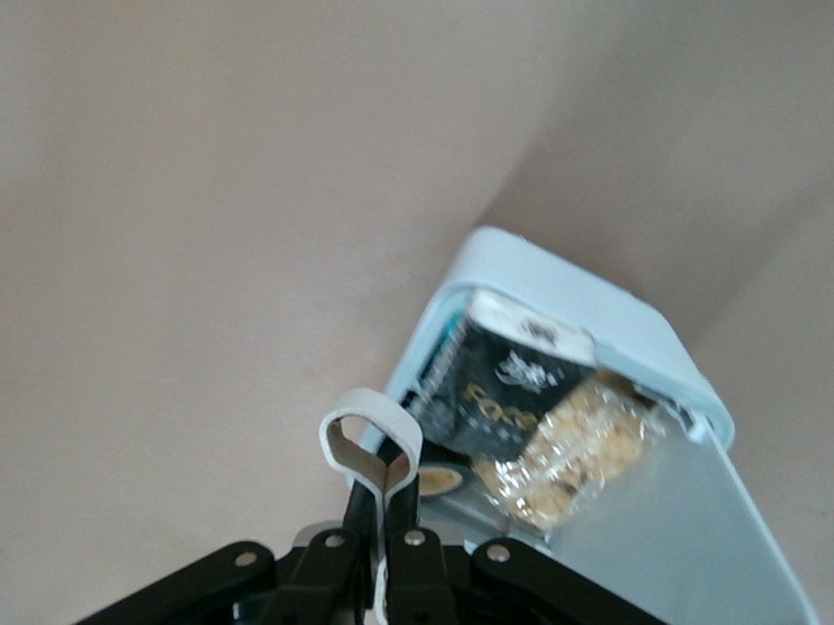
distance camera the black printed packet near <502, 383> 7.9 in
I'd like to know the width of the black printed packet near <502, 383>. 2.0 in
